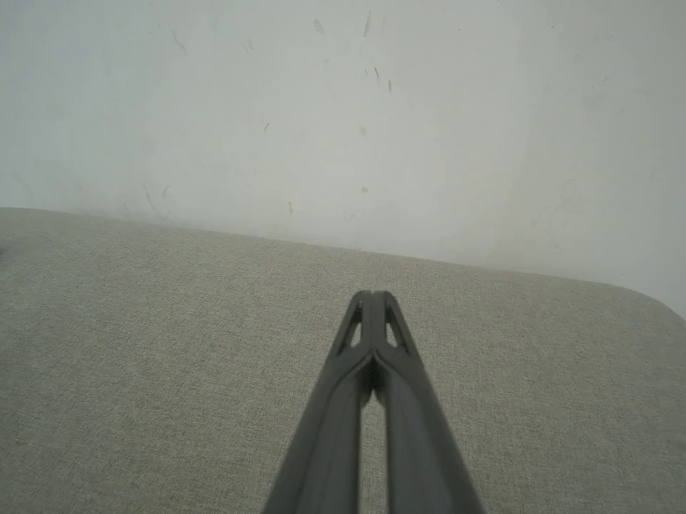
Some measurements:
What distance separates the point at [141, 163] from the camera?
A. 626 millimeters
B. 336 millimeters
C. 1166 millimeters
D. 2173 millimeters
A. 626 millimeters
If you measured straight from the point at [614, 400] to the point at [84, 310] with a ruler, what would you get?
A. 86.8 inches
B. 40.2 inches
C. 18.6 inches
C. 18.6 inches
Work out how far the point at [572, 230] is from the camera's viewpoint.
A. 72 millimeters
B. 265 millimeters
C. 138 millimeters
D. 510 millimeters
D. 510 millimeters
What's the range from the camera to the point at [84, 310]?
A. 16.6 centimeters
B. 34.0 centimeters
B. 34.0 centimeters
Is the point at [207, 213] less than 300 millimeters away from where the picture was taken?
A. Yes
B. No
B. No
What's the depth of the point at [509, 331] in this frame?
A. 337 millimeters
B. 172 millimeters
A. 337 millimeters
